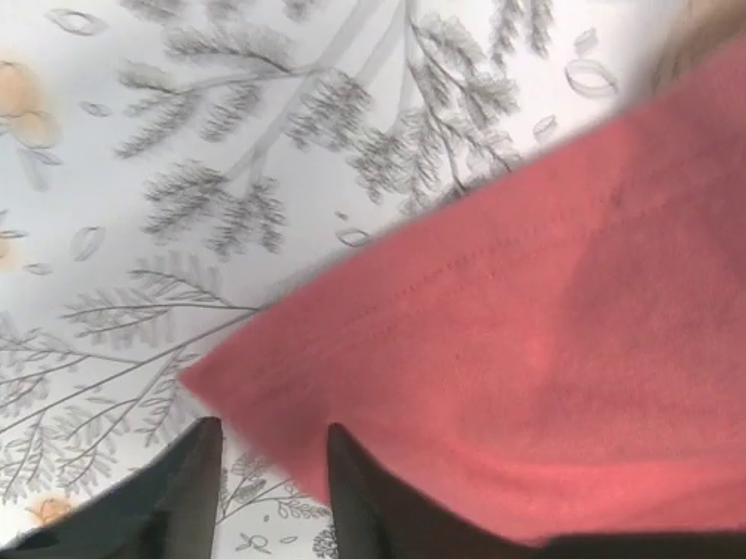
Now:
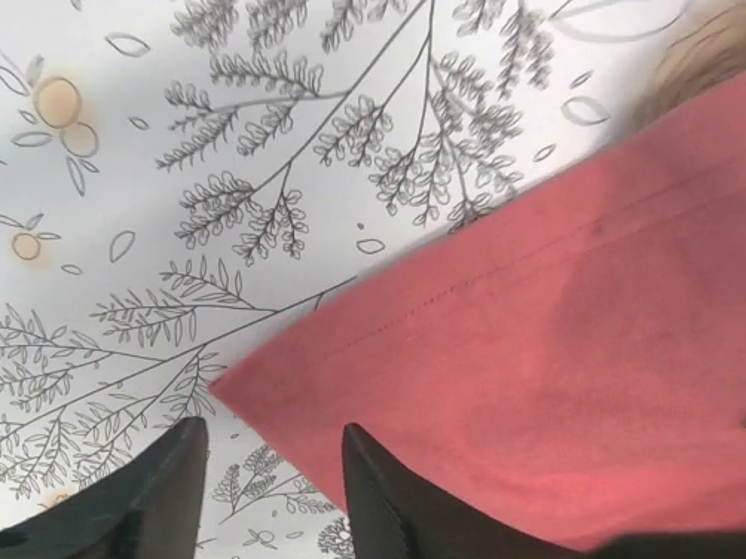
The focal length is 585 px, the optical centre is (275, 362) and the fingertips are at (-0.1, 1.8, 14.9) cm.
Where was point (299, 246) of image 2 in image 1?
[277, 239]
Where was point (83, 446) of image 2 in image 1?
[65, 451]
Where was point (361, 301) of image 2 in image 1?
[344, 281]
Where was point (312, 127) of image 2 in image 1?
[284, 107]
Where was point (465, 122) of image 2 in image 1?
[453, 94]
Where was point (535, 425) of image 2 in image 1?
[539, 420]
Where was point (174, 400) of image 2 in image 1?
[155, 404]
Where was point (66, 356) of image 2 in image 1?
[40, 359]
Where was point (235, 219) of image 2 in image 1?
[207, 212]
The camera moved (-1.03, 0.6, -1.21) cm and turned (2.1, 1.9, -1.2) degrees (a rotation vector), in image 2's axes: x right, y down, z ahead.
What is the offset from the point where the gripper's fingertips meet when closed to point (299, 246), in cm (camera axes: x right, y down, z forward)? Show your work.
In image 1: (277, 239)
Lens distortion: small
Corrected for the turn = (277, 239) rotated by (-2.1, -1.9, 1.2) degrees = (260, 261)
Disparity in x = 260 − 299 = -39 px
Pixels from centre = 260 − 275 = -15 px
Depth = (focal length × move right − pixels from centre × move ahead) / disparity = (585 × (-1.03) − (-15) × (-1.21)) / (-39) = (-602.55 − 18.15) / (-39) = -620.7 / (-39) = 15.9 cm
Right of the camera = (x − centre x) × depth / focal length = (299 − 275) × 15.9 / 585 = 0.7 cm
Down from the camera = (y − centre y) × depth / focal length = (246 − 362) × 15.9 / 585 = -3.2 cm
Offset = (right, down, depth) − fingertips = (0.7, -3.2, 15.9) − (-0.1, 1.8, 14.9) = (0.8, -5.0, 1.0) cm
Between the fingers? no
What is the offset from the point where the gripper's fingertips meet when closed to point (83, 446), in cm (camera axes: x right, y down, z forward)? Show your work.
In image 1: (65, 451)
Lens distortion: small
Corrected for the turn = (65, 451) rotated by (-2.1, -1.9, 1.2) degrees = (39, 470)
Disparity in x = 39 − 83 = -44 px
Pixels from centre = 39 − 275 = -236 px
Depth = (focal length × move right − pixels from centre × move ahead) / disparity = (585 × (-1.03) − (-236) × (-1.21)) / (-44) = (-602.55 − 285.56) / (-44) = -888.11 / (-44) = 20.2 cm
Right of the camera = (x − centre x) × depth / focal length = (83 − 275) × 20.2 / 585 = -6.6 cm
Down from the camera = (y − centre y) × depth / focal length = (446 − 362) × 20.2 / 585 = 2.9 cm
Offset = (right, down, depth) − fingertips = (-6.6, 2.9, 20.2) − (-0.1, 1.8, 14.9) = (-6.5, 1.1, 5.3) cm
Between the fingers? no
